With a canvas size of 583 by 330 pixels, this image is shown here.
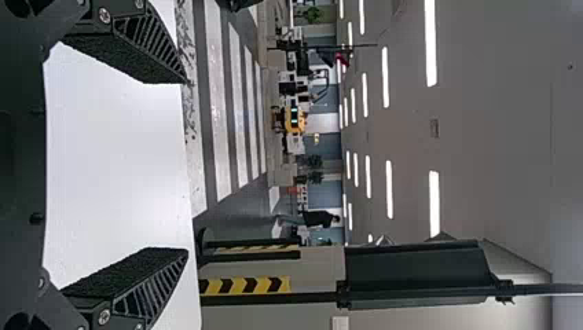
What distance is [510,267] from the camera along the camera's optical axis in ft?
7.435

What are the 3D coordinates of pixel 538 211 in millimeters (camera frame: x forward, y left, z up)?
(2220, -1817, -356)

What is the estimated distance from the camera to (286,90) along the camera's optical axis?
8.133m

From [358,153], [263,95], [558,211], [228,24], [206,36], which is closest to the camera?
[558,211]

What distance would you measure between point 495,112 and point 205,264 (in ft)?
9.528

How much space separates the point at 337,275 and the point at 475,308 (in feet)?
3.359

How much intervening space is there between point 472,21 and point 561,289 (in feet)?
8.617

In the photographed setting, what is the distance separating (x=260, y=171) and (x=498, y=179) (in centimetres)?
395.2

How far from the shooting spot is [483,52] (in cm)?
282.3

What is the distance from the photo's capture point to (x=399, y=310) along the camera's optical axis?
221.3cm

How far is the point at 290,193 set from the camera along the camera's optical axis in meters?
9.741

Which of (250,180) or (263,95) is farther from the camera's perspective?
(263,95)

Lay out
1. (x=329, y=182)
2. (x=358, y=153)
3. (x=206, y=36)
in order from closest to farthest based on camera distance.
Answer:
1. (x=206, y=36)
2. (x=358, y=153)
3. (x=329, y=182)

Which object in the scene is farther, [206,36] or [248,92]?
[248,92]

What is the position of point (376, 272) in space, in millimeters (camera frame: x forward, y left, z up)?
(1529, -410, -561)

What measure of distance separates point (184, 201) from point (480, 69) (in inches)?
125.13

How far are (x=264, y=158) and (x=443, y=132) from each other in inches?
141.32

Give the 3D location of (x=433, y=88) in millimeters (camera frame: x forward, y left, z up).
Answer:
(3958, -1832, 1001)

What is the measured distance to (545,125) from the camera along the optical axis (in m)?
2.119

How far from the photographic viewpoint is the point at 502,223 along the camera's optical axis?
264.2cm

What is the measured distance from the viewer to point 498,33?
101.63 inches

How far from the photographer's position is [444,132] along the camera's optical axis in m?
3.705

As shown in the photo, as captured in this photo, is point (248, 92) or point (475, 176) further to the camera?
point (248, 92)
